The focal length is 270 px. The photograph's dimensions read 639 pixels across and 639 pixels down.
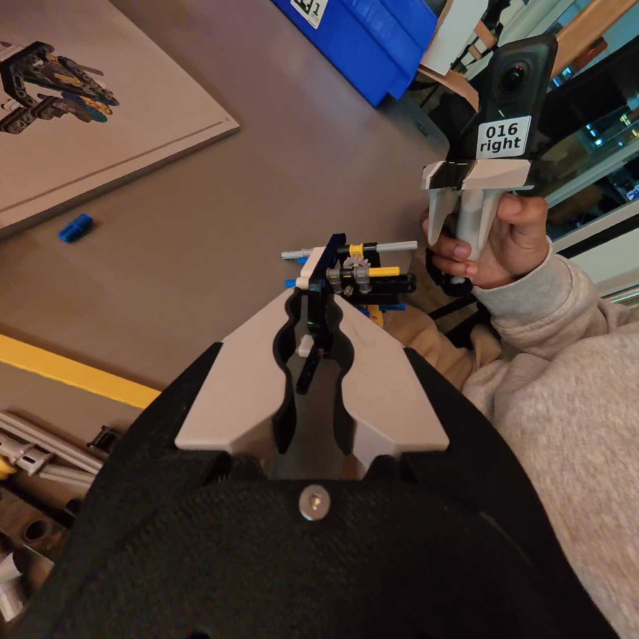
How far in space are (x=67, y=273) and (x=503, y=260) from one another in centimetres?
32.8

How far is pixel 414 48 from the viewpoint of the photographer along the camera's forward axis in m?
0.310

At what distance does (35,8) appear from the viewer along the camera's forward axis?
0.157 metres

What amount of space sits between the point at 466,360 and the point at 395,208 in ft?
0.635

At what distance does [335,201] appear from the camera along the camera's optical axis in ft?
0.808

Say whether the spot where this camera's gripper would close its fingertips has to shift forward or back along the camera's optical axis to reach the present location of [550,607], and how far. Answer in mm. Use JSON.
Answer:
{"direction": "back", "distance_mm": 114}

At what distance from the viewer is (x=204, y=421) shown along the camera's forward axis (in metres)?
0.069

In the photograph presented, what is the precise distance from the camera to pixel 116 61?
0.568 feet

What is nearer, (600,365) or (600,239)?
(600,365)

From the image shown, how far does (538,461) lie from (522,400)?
44 mm

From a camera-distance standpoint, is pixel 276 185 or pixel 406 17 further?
pixel 406 17

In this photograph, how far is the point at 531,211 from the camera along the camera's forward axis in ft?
0.682

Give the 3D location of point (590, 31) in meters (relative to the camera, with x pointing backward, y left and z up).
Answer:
(-1.686, -1.705, 1.814)

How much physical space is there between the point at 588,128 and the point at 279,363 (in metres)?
5.154

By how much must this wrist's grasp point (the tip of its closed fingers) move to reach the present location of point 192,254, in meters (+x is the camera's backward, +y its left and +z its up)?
(-0.002, 0.073, 0.023)

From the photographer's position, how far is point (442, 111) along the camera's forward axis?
147.7cm

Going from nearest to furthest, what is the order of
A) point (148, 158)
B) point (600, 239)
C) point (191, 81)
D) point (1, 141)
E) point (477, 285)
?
point (1, 141)
point (148, 158)
point (191, 81)
point (477, 285)
point (600, 239)

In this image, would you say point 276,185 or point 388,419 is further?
point 276,185

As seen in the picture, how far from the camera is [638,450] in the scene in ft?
0.541

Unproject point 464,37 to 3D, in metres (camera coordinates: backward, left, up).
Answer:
(-0.337, -0.182, 0.355)

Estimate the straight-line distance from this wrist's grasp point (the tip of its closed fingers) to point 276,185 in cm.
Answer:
11.4

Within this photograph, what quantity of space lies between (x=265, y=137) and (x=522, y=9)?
22.054 feet

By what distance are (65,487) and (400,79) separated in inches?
18.74

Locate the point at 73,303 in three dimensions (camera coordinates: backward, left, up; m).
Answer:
(-0.117, 0.107, 0.007)

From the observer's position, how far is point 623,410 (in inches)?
7.15

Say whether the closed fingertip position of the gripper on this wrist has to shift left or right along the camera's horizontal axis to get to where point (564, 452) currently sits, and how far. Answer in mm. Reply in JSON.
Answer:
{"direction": "right", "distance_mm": 158}

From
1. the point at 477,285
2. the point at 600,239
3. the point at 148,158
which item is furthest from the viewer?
the point at 600,239
